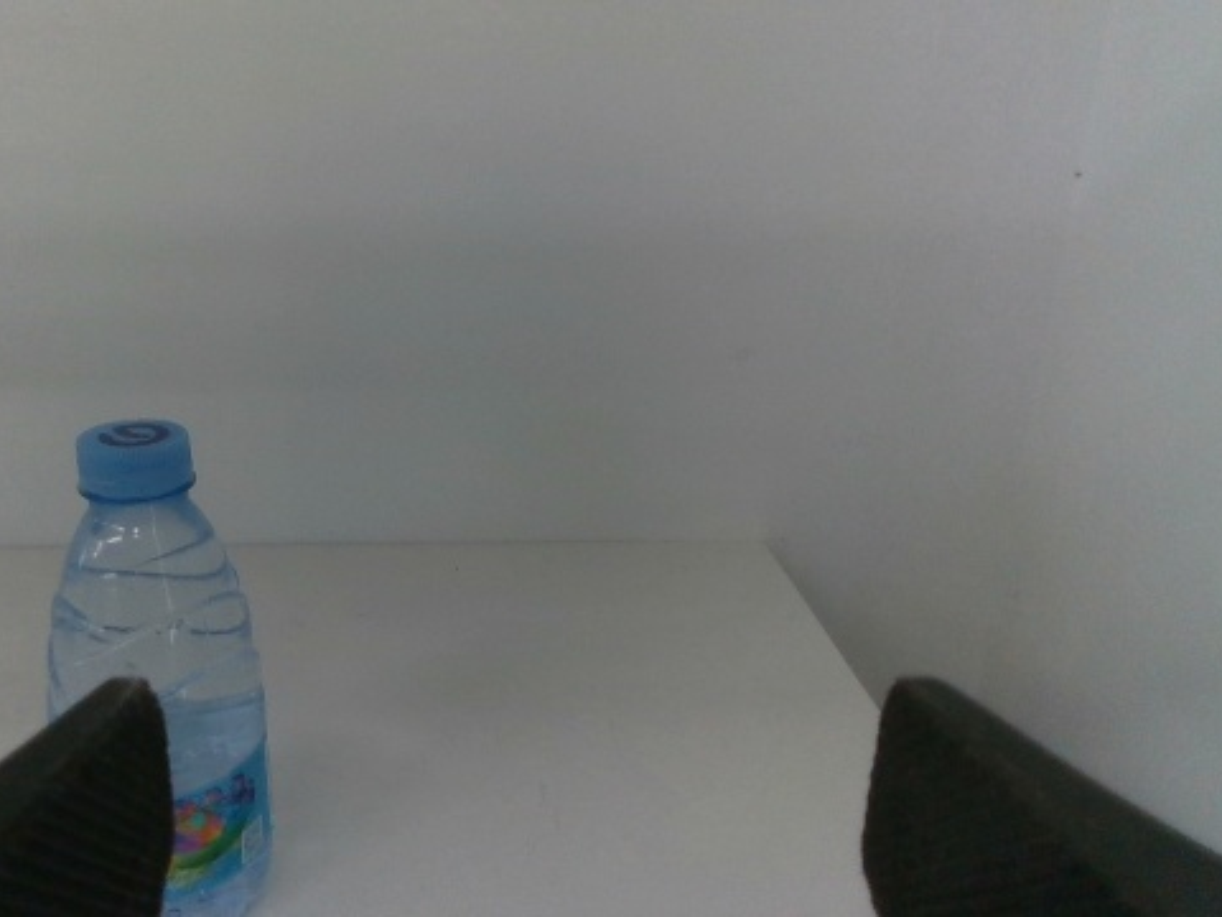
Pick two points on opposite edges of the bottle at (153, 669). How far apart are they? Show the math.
Actual size ~ 5.9 cm
Opposite edges: (49, 675), (258, 664)
Size in the image = sqrt((258 - 49)**2 + (675 - 664)**2) = 209 px
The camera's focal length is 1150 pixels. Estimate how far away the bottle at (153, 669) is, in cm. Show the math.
Distance = focal length * actual size / size in the image = 1150 * 5.9 / 209 = 32.5 cm
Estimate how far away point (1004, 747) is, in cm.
9.8
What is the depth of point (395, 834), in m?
0.41
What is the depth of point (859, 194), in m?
0.59
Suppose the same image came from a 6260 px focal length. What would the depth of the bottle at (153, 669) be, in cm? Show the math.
Distance = focal length * actual size / size in the image = 6260 * 5.9 / 209 = 176.7 cm
